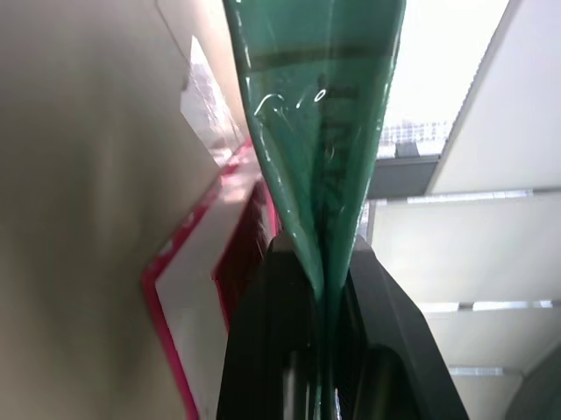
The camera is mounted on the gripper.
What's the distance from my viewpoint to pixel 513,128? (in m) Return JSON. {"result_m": 0.864}
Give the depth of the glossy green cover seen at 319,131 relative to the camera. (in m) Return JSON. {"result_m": 0.068}
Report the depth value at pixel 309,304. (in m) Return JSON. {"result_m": 0.063}
